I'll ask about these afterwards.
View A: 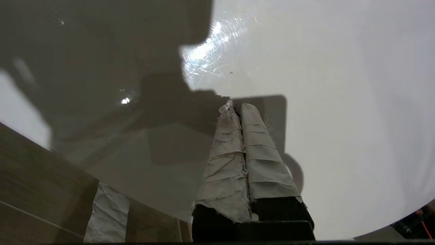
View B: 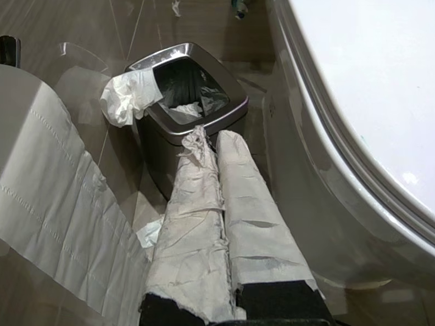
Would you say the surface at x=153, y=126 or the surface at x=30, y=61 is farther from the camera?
the surface at x=153, y=126
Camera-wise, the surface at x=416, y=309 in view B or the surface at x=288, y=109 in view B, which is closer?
the surface at x=288, y=109 in view B
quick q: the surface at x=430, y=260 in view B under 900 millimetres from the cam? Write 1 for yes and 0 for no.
1
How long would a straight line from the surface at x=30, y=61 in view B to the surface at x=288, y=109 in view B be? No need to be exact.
approx. 372 millimetres
